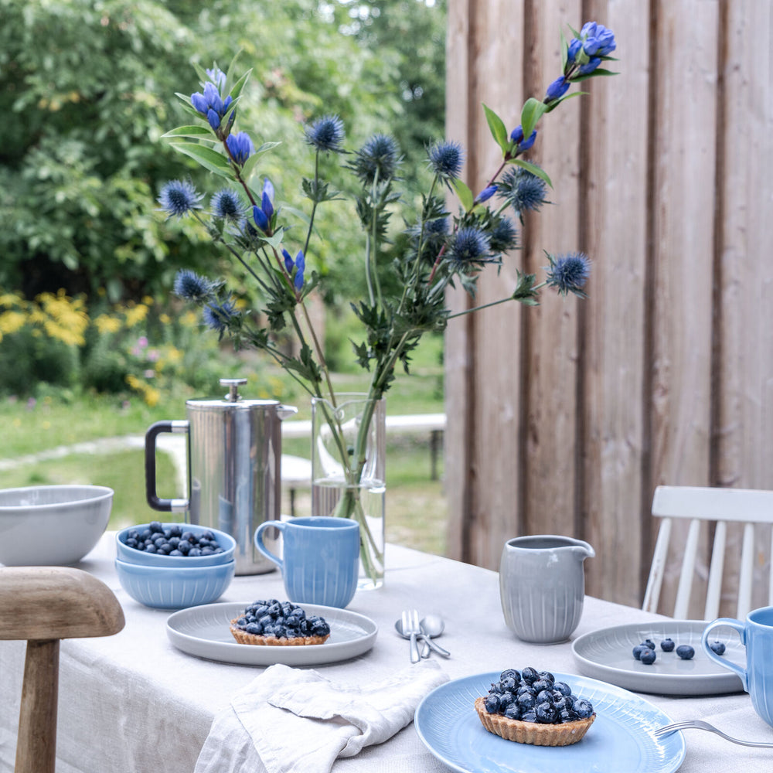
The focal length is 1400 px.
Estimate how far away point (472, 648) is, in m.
1.42
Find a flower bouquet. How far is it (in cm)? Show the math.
Position in the image: (413, 266)
Endpoints: (313, 509), (591, 22)
Size in the image = √((591 - 313)² + (509 - 22)²) = 561 px
True size ≈ 62.6 cm
Distance = focal length × true size / size in the image = 1400 × 62.6 / 561 = 156.2 cm
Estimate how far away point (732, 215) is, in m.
2.08
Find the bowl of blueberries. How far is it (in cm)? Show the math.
Position in the image: (174, 564)
Endpoints: (115, 561), (234, 567)
Size in the image = √((234 - 115)² + (567 - 561)²) = 119 px
True size ≈ 12.9 cm
Distance = focal length × true size / size in the image = 1400 × 12.9 / 119 = 151.8 cm
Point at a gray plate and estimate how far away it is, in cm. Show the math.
Position in the image: (225, 649)
Endpoints: (166, 632), (375, 640)
Size in the image = √((375 - 166)² + (640 - 632)²) = 209 px
True size ≈ 20.5 cm
Distance = focal length × true size / size in the image = 1400 × 20.5 / 209 = 137.3 cm
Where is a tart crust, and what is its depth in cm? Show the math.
Position in the image: (532, 729)
Endpoints: (481, 721), (582, 735)
Size in the image = √((582 - 481)² + (735 - 721)²) = 102 px
True size ≈ 8.4 cm
Distance = focal length × true size / size in the image = 1400 × 8.4 / 102 = 115.3 cm
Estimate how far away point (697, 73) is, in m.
2.11
